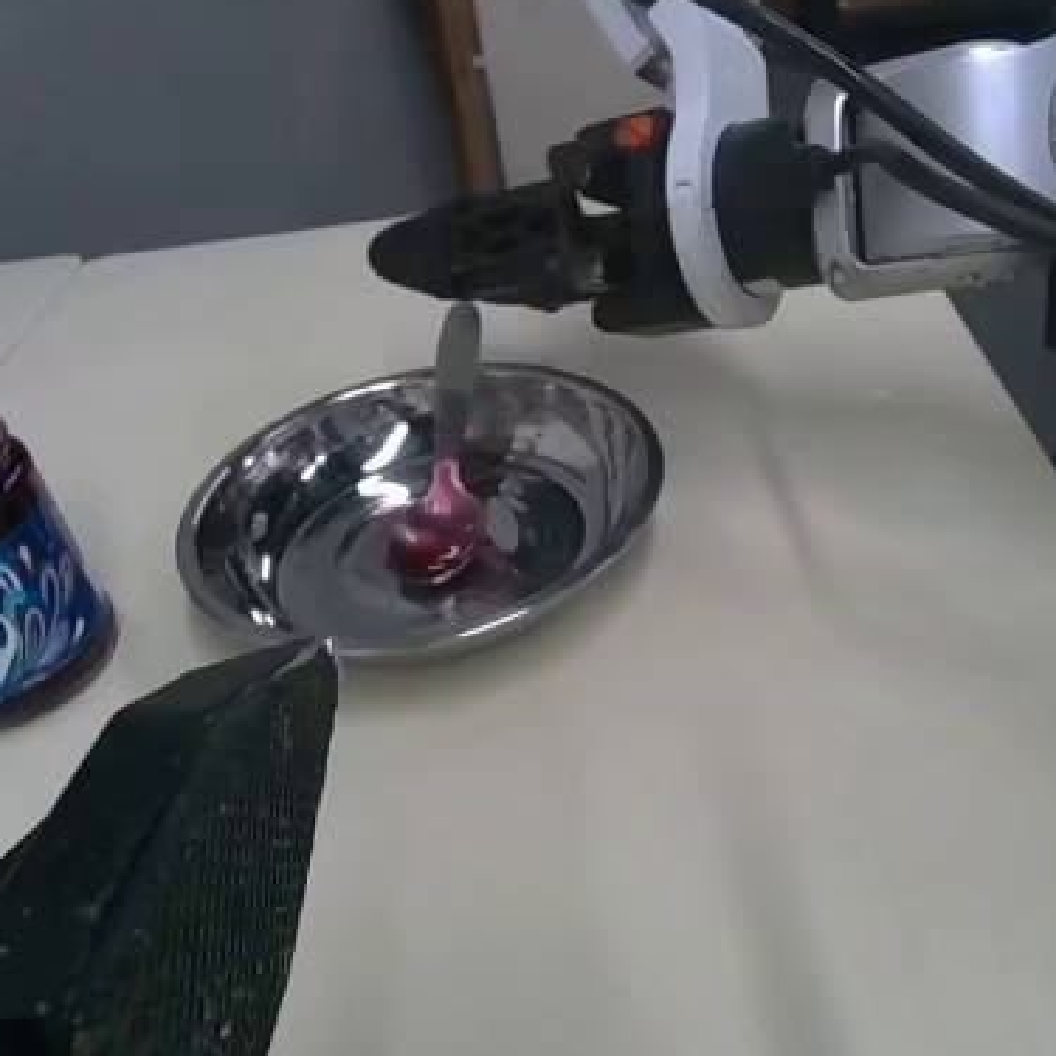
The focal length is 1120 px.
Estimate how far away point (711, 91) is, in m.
0.278
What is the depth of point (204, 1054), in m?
0.070
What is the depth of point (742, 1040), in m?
0.206
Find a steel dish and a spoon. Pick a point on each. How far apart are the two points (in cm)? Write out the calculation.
Steel dish: at (268, 499), depth ≈ 33.4 cm
Spoon: at (451, 457), depth ≈ 33.7 cm
Difference in the image plane ≈ 5.6 cm
Depth difference = 33.7 - 33.4 = 0.3 cm
Total distance = √(difference in the image plane² + depth difference²) = √(5.6² + 0.3²) = 5.6 cm
